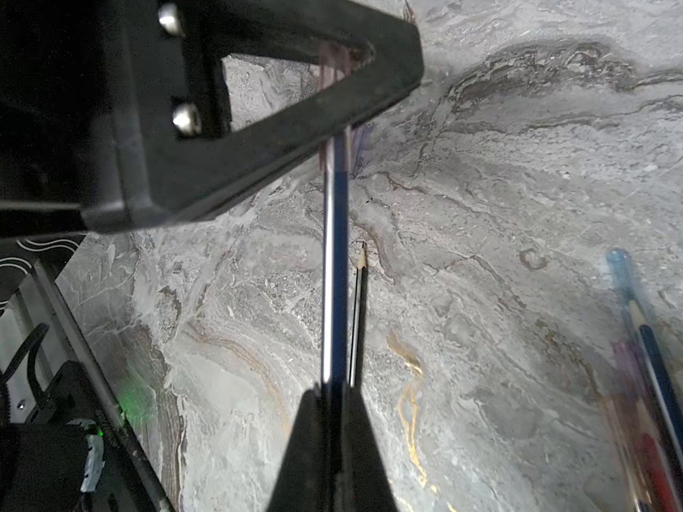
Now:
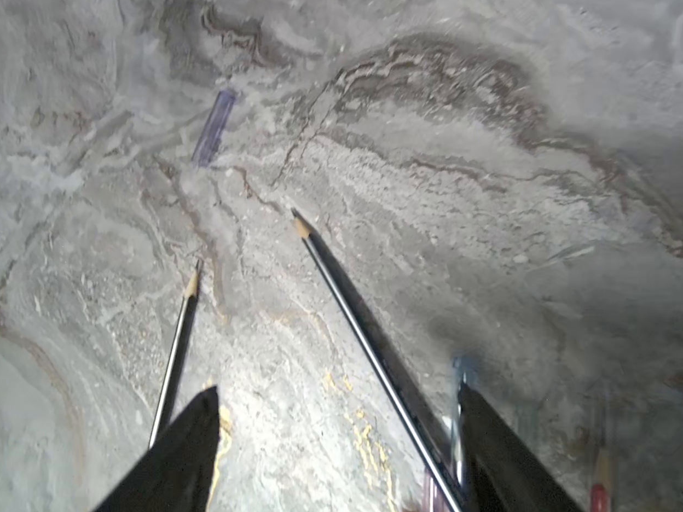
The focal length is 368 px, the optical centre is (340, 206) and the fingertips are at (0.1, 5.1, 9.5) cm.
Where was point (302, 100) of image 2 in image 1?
[423, 114]
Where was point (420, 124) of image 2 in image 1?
[527, 101]
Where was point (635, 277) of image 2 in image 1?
out of view
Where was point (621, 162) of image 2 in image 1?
out of view
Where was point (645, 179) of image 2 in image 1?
out of view
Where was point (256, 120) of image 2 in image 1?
[388, 137]
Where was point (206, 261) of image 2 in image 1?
[369, 243]
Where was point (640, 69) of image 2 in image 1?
out of view
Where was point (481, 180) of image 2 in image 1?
[594, 123]
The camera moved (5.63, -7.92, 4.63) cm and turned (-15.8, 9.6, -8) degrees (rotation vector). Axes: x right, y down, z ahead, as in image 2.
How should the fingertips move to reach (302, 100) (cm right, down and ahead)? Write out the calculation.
In image 1: (423, 114)
Lens distortion: small
Corrected for the turn = (423, 114) rotated by (15.8, -9.6, 8) degrees = (386, 9)
Parallax in y = 9 - 100 = -91 px
Pixels from centre = 9 - 206 = -197 px
Depth = (focal length * move down - pixels from centre * move ahead) / parallax = (368 * (-7.92) - (-197) * 4.63) / (-91) = (-2914.56 - (-912.11)) / (-91) = -2002.45 / (-91) = 22.0 cm
Right of the camera: about -2.3 cm
Down from the camera: about -5.9 cm
Offset = (right, down, depth) - fingertips = (-2.3, -5.9, 22.0) - (0.1, 5.1, 9.5) = (-2.4, -11.0, 12.5) cm
Is that point where the fingertips would close? no
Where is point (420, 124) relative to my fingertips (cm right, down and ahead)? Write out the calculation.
In image 1: (527, 101)
Lens distortion: small
Corrected for the turn = (527, 101) rotated by (15.8, -9.6, 8) degrees = (491, 18)
Parallax in y = 18 - 124 = -106 px
Pixels from centre = 18 - 206 = -188 px
Depth = (focal length * move down - pixels from centre * move ahead) / parallax = (368 * (-7.92) - (-188) * 4.63) / (-106) = (-2914.56 - (-870.44)) / (-106) = -2044.12 / (-106) = 19.3 cm
Right of the camera: about 4.2 cm
Down from the camera: about -4.0 cm
Offset = (right, down, depth) - fingertips = (4.2, -4.0, 19.3) - (0.1, 5.1, 9.5) = (4.1, -9.1, 9.8) cm
Is that point where the fingertips would close? no
